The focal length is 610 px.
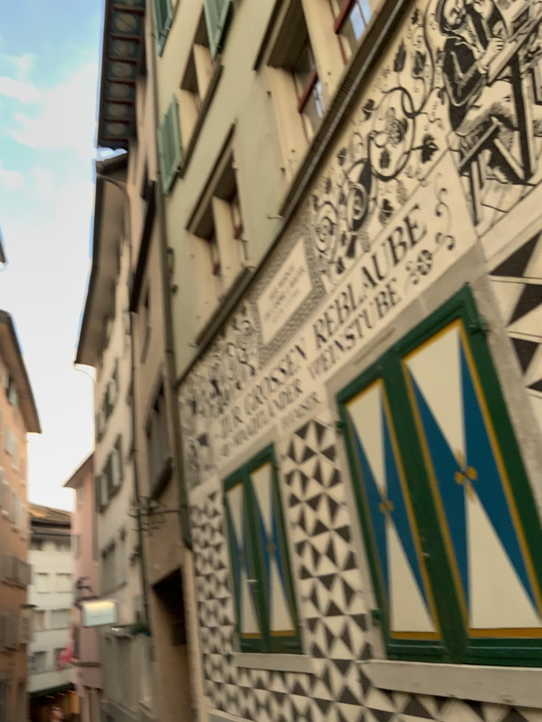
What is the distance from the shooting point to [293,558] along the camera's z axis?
4.55 meters

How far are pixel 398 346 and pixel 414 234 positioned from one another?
1.98 feet

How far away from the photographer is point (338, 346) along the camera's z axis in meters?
3.97

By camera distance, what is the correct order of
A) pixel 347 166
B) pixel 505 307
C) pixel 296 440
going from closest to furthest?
pixel 505 307, pixel 347 166, pixel 296 440

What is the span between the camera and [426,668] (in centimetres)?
305

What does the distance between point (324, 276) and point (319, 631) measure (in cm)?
245

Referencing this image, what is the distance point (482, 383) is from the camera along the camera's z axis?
2.68 m

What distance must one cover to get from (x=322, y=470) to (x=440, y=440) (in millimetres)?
1407

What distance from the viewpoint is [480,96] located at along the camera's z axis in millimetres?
2652

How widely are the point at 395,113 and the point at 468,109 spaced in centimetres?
64

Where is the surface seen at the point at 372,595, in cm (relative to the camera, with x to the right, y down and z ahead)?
(59, 138, 356)

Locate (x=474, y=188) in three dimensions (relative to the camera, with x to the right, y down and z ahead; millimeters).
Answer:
(896, -755, 2705)

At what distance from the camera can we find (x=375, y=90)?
3482mm

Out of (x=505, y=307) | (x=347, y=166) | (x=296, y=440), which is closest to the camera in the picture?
(x=505, y=307)

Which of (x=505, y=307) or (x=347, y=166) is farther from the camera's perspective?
(x=347, y=166)

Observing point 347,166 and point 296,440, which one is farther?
point 296,440

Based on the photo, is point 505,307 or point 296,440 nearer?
point 505,307

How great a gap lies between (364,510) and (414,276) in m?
1.44

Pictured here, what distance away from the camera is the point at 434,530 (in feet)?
9.77

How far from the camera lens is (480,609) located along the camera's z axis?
2.69 meters

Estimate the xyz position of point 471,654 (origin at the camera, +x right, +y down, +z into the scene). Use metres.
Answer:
(0.90, 1.33, 2.75)

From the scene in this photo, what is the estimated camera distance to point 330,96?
4066 mm

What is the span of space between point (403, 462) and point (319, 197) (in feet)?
6.57
